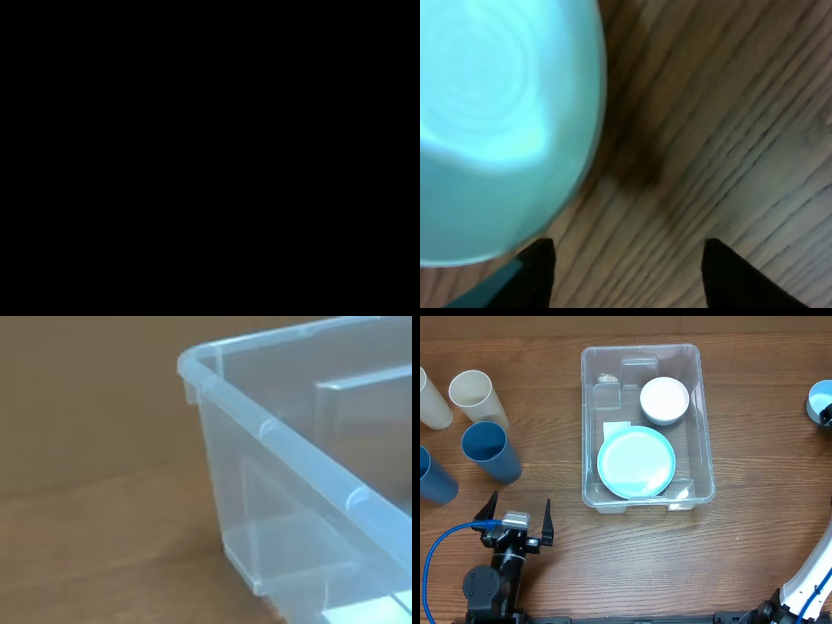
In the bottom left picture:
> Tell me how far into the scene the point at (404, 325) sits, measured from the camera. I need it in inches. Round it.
Estimated at 19 inches.
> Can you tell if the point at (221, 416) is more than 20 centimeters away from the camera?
yes
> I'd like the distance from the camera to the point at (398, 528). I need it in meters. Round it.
0.23 meters or so.
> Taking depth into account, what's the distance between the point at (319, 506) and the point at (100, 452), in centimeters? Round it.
The distance is about 36 centimeters.
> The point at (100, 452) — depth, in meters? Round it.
0.62 meters or so.
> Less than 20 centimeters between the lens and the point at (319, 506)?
no
